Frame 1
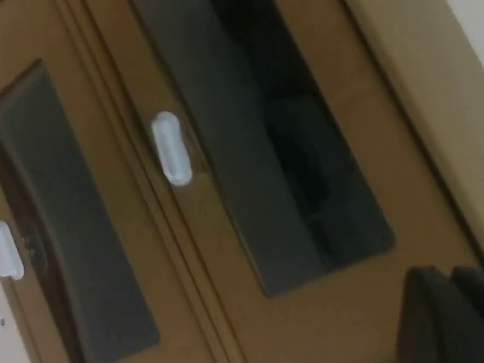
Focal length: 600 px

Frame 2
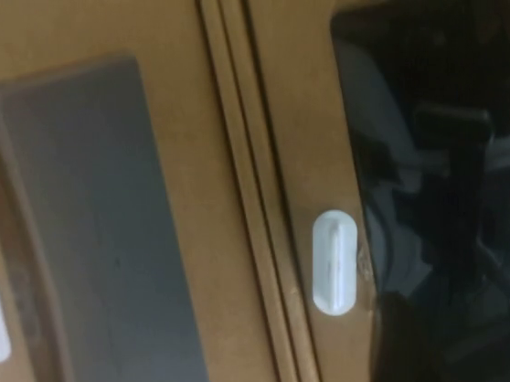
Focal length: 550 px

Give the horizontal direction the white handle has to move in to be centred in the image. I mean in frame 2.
left
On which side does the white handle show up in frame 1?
left
